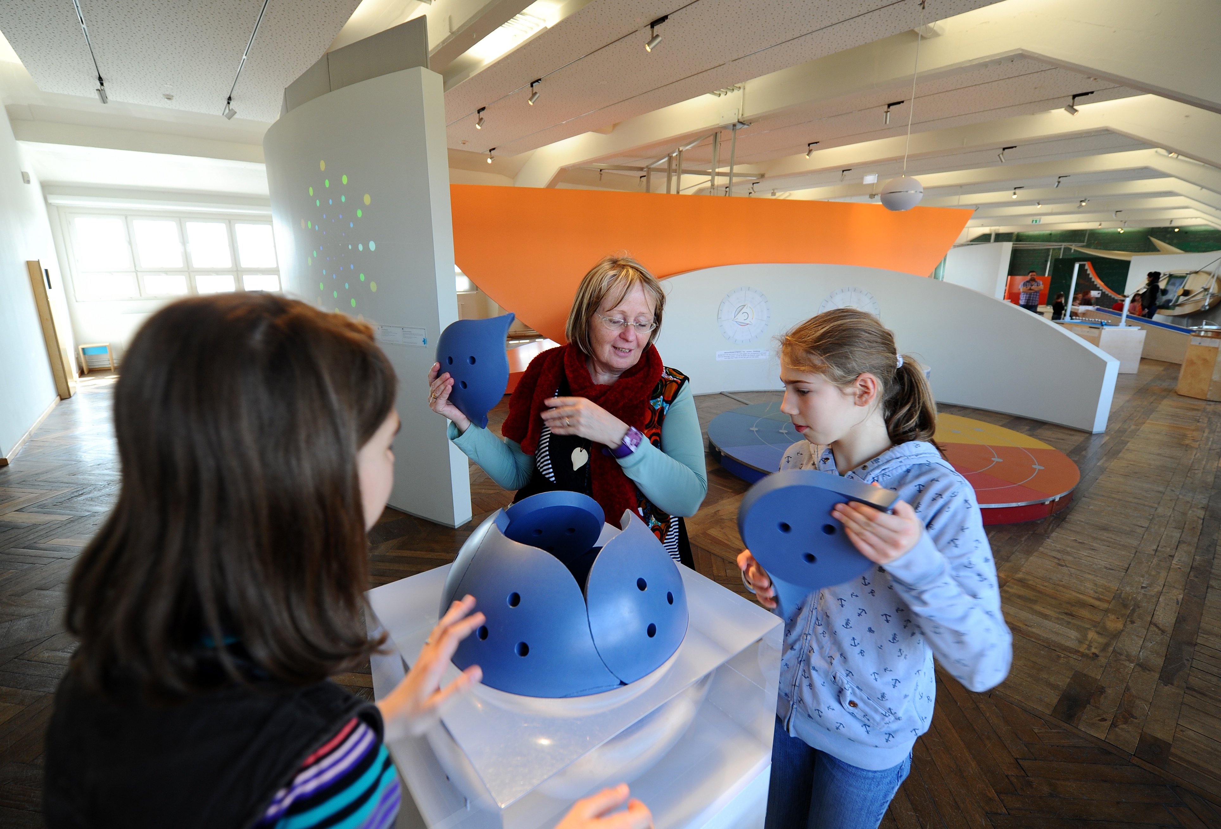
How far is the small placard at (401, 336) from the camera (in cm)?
366.4
